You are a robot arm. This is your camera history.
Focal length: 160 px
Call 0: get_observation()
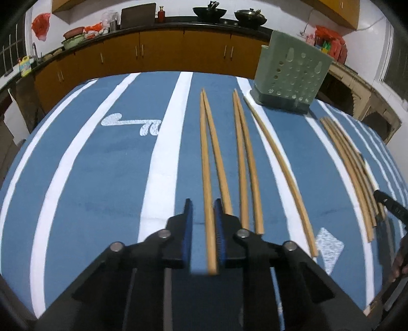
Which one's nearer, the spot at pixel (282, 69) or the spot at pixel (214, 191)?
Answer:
spot at pixel (214, 191)
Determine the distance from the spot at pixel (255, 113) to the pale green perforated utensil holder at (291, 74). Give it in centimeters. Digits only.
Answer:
10.2
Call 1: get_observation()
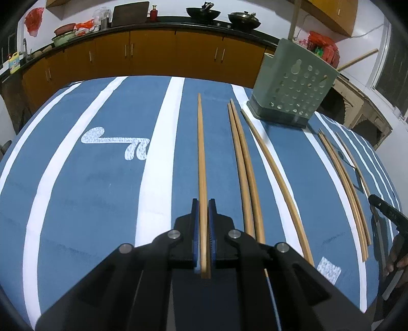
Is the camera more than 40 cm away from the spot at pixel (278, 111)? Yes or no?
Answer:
No.
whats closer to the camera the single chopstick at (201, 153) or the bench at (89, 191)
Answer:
bench
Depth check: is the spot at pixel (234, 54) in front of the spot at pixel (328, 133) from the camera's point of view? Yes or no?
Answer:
No.
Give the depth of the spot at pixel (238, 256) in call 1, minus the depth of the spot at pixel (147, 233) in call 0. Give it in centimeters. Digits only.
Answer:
-4.9
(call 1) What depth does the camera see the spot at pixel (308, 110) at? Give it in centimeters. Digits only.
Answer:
23.2
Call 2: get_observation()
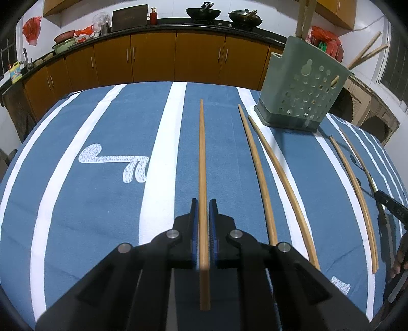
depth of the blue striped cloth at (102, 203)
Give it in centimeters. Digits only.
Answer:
11.9
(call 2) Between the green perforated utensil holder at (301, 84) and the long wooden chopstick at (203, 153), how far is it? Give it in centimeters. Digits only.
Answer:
16.6
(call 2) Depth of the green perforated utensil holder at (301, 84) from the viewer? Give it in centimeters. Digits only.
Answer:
16.2
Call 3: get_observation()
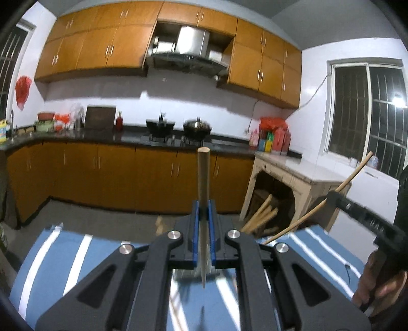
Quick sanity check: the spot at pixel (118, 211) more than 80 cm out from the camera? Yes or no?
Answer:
Yes.
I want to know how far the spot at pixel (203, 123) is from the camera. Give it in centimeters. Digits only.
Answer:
156.5
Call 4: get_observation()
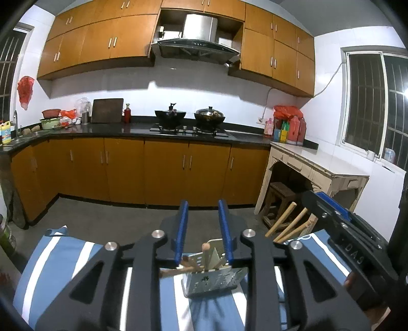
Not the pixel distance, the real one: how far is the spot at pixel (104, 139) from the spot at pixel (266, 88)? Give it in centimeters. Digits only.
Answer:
198.6
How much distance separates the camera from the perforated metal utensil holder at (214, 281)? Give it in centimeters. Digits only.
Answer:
23.8
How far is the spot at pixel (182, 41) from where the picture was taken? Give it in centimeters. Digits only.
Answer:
107.0
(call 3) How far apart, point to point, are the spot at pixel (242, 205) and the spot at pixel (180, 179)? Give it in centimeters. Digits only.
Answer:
82.0
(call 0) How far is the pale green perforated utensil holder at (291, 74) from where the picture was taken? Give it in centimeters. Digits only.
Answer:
20.2
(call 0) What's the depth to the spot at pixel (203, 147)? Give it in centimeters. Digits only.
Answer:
17.4
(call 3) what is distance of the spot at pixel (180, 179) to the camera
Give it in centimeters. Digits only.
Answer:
147.4
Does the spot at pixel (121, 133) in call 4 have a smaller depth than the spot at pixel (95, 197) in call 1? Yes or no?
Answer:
No.
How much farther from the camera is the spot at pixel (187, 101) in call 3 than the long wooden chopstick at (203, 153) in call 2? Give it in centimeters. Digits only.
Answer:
163.2
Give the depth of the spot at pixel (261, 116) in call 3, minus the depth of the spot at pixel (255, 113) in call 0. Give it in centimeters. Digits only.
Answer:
186.5
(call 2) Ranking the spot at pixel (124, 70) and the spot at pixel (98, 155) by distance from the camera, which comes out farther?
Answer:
spot at pixel (124, 70)
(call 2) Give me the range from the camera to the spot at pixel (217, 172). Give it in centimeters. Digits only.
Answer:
15.6
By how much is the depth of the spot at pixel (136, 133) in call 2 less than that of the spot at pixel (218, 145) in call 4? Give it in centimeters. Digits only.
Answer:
117.8
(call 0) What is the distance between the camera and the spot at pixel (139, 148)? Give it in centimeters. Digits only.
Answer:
16.6
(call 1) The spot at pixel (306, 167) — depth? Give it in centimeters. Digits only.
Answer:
19.1
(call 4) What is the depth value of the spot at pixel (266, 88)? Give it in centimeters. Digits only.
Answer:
179.2
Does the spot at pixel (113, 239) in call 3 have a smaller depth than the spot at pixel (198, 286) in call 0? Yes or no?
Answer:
No.
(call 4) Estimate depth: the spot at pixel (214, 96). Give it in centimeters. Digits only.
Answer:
172.9
